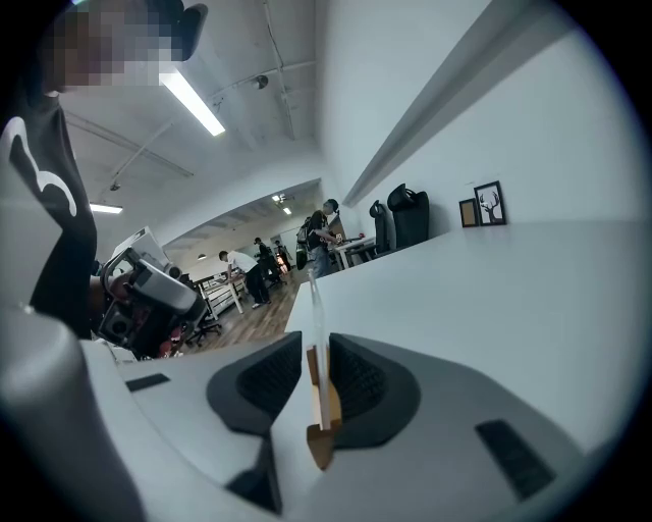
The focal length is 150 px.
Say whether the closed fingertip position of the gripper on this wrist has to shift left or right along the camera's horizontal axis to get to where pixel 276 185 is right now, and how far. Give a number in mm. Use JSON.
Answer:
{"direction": "left", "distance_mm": 865}

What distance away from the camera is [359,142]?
1199mm

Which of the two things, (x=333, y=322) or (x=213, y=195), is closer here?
(x=333, y=322)

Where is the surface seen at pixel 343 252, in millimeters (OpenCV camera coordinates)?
(279, -109, 2042)

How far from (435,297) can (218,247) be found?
209.84 inches

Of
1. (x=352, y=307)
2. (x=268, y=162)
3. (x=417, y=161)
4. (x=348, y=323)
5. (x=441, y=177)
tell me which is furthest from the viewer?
(x=268, y=162)

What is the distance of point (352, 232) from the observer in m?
2.901

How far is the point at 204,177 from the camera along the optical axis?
2.530m

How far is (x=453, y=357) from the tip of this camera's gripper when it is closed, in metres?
0.173

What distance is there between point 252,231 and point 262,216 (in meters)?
0.546

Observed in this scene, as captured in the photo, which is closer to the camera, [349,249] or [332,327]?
[332,327]

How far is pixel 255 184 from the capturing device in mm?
2644

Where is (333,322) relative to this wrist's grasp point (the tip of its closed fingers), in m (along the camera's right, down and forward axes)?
(0.030, 0.079, 0.207)

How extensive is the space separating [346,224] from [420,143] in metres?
2.195

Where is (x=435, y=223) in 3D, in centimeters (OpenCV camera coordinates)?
(77.9, -25.4, 91.5)

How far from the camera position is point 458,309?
19.9cm

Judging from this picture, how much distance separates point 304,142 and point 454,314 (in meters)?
3.439

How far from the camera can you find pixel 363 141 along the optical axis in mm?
1125

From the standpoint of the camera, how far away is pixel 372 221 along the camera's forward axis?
201.7 centimetres

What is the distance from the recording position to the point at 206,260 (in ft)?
14.065

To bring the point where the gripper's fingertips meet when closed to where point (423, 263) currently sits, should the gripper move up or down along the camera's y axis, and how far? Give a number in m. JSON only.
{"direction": "up", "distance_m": 0.043}

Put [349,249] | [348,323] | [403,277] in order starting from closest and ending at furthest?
[348,323] → [403,277] → [349,249]

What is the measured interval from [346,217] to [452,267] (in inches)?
104.69

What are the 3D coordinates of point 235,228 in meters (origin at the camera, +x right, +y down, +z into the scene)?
(-2.620, -0.954, 4.250)

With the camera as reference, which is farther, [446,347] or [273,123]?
[273,123]

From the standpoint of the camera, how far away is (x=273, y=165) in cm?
261.3

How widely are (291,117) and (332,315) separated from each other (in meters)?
2.958
